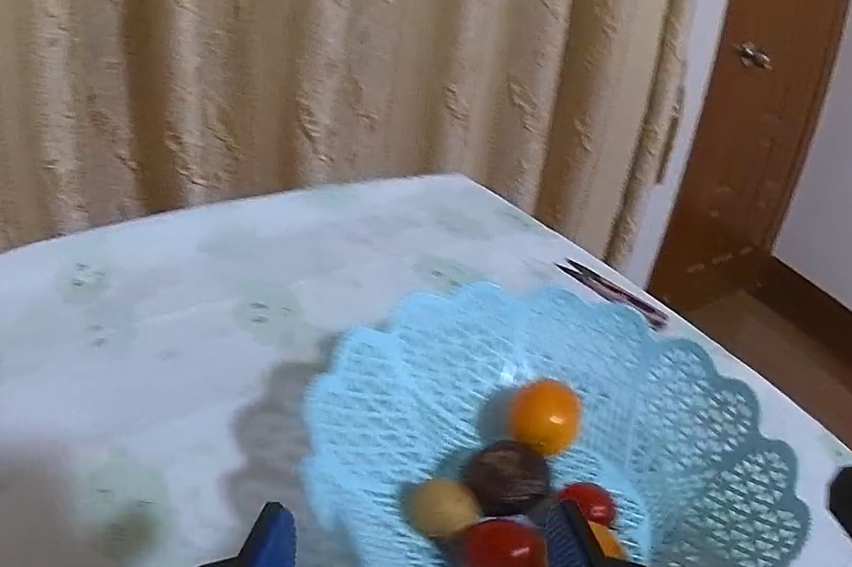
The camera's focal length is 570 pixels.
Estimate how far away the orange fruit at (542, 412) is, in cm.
27.7
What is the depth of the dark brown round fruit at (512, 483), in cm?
24.4
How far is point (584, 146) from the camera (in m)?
0.847
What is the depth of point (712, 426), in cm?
25.8
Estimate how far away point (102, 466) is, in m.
0.238
